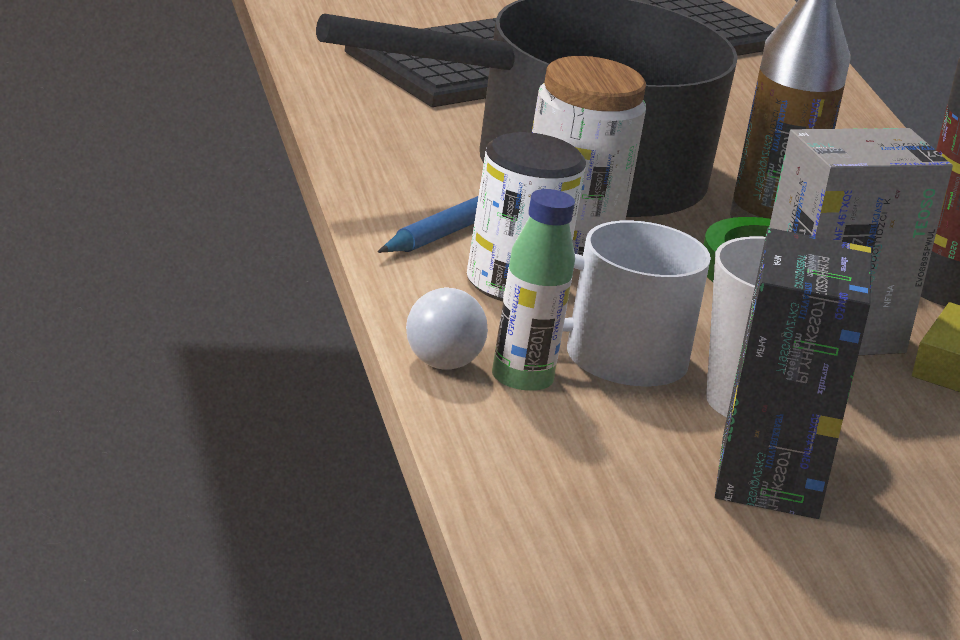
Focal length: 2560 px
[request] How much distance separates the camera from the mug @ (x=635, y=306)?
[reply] Maybe 5.8 feet.
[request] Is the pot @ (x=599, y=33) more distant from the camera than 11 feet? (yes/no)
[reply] no
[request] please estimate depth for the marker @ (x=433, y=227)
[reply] Roughly 6.4 feet from the viewpoint.
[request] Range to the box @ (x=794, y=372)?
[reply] The camera is 5.4 feet from the box @ (x=794, y=372).
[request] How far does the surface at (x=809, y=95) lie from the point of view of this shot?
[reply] Roughly 6.6 feet.
